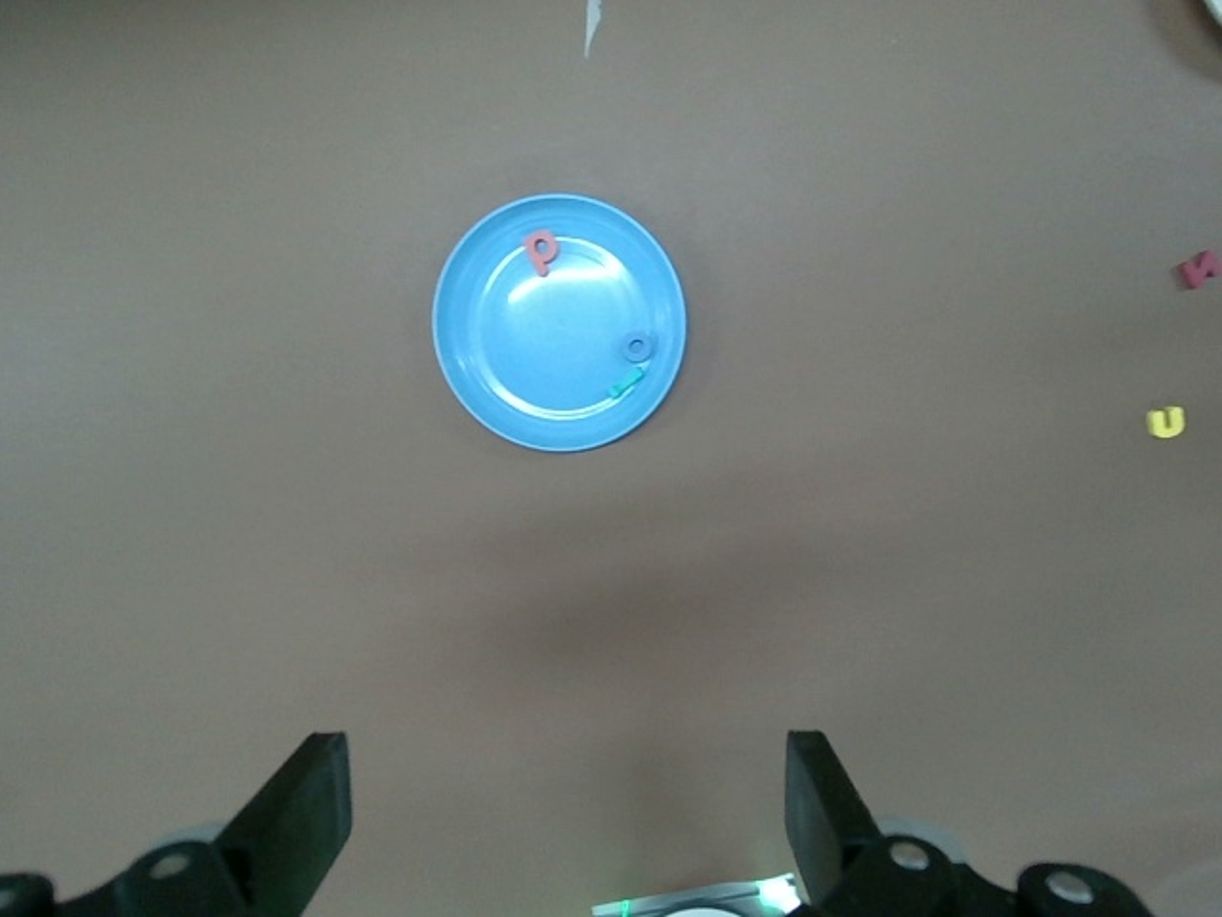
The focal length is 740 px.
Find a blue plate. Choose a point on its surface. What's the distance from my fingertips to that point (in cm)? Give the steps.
Where the fingertips would meet: at (570, 746), depth ≈ 16.4 cm
Blue plate: at (558, 306), depth ≈ 59.3 cm
Forward = object depth − fingertip depth = 59.3 − 16.4 = 42.9 cm
Right of the fingertips ≈ -3.7 cm
Down from the fingertips ≈ -19.1 cm
Total distance = √(forward² + right² + down²) = √(42.9² + (-3.7)² + (-19.1)²) = 47.1 cm
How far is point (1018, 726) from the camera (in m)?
0.66
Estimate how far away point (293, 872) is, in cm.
12.4
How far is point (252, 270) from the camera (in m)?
0.59
